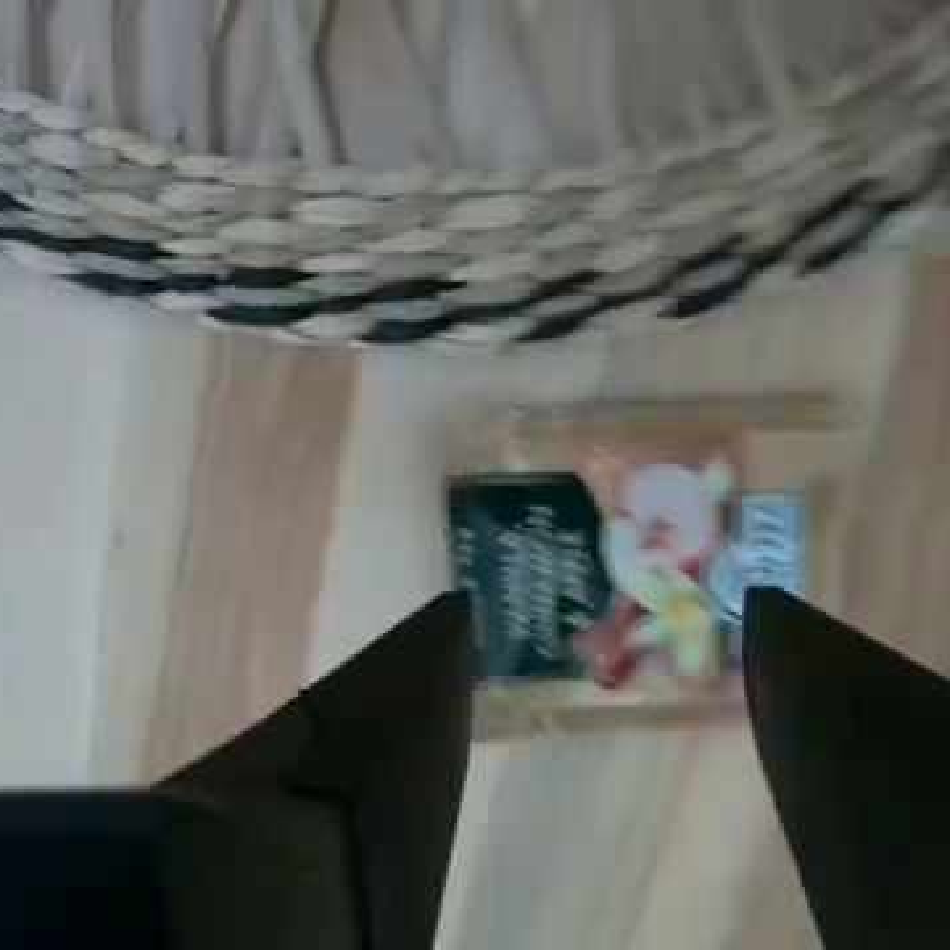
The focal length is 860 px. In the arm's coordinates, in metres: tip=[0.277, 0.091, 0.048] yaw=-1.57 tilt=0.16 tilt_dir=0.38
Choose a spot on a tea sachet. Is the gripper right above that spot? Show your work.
Tea sachet: at (624, 560)
Where the gripper would land: (607, 533)
Offset right in the image ≈ 0.003 m
Offset up in the image ≈ -0.005 m
Image right, in the arm's axes = (cos(yaw), sin(yaw)) = (cos(-1.57), sin(-1.57)) = (0.001, -1.000)
Image up, in the arm's axes = (-sin(yaw), cos(yaw)) = (1.000, 0.001)
Move = offset right × image right + offset up × image up = 0.003 × (0.001, -1.000) + (-0.005) × (1.000, 0.001) = (-0.005, -0.003) m
Goal = tip + move = (0.277, 0.091) + (-0.005, -0.003) = (0.272, 0.088) m
Distance to move = √((-0.005)² + (-0.003)²) = 0.006 m
Lined up (within 0.02 m)? 0.006 < 0.02, so yes
